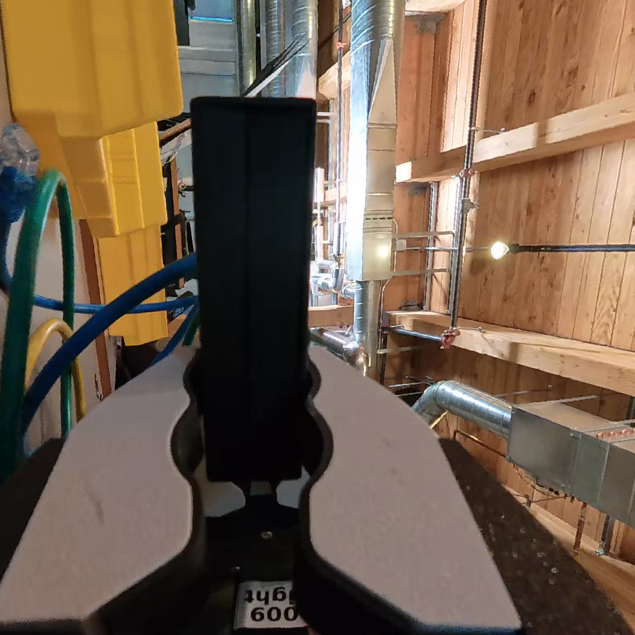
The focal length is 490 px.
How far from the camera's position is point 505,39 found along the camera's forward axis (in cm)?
390.8

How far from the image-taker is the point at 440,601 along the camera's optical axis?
62 millimetres

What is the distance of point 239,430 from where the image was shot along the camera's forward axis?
11.0 cm

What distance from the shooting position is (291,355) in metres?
0.108

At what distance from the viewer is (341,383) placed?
10.9 cm

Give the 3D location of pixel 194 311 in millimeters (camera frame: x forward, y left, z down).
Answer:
(237, 62, -2)

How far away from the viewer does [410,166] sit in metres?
4.317

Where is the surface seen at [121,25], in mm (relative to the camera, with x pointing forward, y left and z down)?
(318, 124, -177)

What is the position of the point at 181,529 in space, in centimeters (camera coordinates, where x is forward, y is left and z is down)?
(6.8, 2.1, 3.2)

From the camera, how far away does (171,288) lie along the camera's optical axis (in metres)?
1.995

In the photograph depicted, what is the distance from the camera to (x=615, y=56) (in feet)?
10.305

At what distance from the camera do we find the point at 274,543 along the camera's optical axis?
22.1 centimetres
